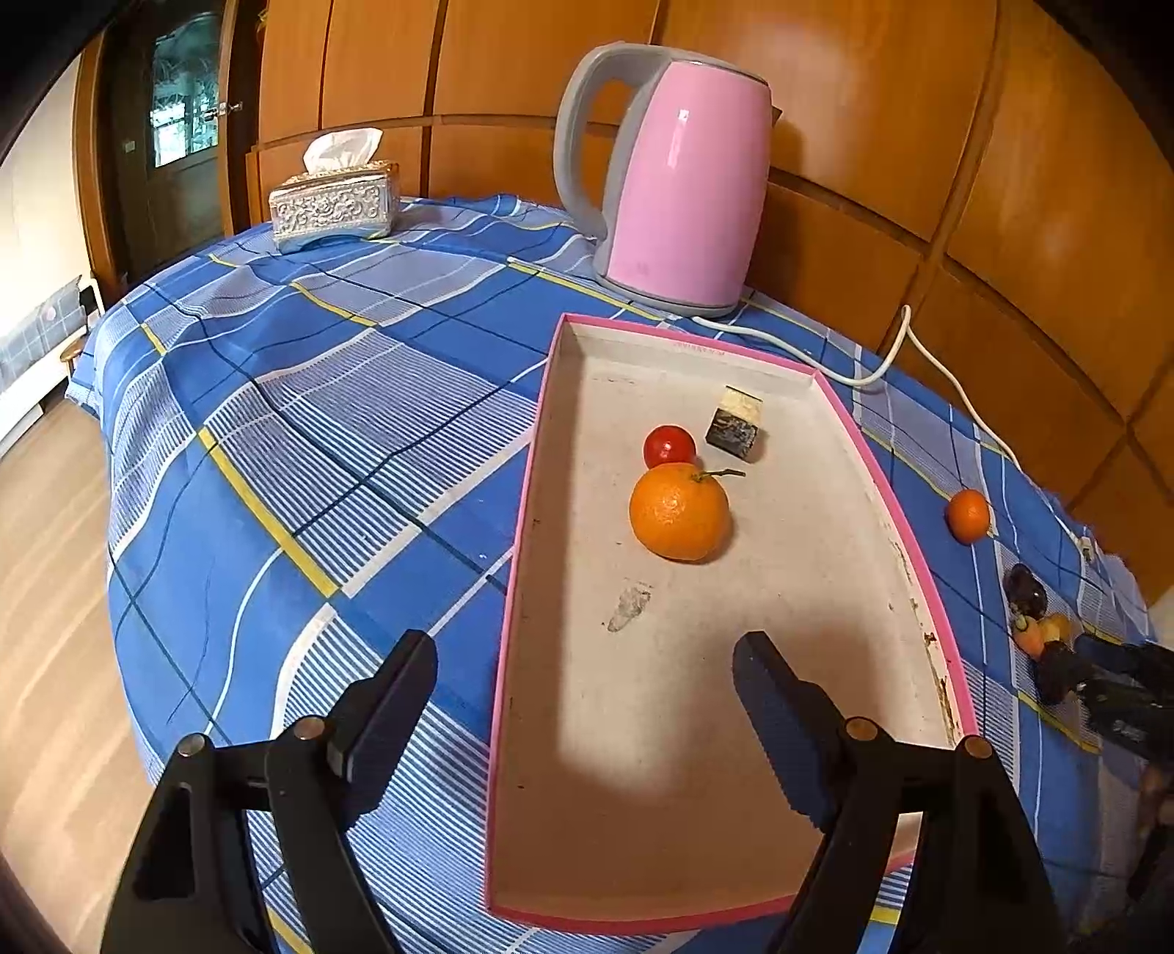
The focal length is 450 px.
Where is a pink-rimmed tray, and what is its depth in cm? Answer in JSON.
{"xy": [637, 806], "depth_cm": 12.1}
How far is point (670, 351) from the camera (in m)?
0.279
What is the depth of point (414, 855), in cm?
10.4
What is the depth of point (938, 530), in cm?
24.8
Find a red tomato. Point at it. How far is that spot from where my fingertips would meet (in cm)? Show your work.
Where the fingertips would meet: at (582, 628), depth ~ 13.1 cm
Red tomato: at (670, 445), depth ~ 20.5 cm
Ahead = object depth - fingertip depth = 20.5 - 13.1 = 7.4 cm
Right of the fingertips ~ 4.0 cm
Down from the fingertips ~ -6.5 cm
Straight-line distance = sqrt(ahead**2 + right**2 + down**2) = sqrt(7.4**2 + 4.0**2 + (-6.5)**2) = 10.6 cm
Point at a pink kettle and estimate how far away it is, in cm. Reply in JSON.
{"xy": [674, 227], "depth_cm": 30.6}
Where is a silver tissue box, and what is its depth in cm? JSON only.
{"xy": [356, 200], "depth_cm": 41.1}
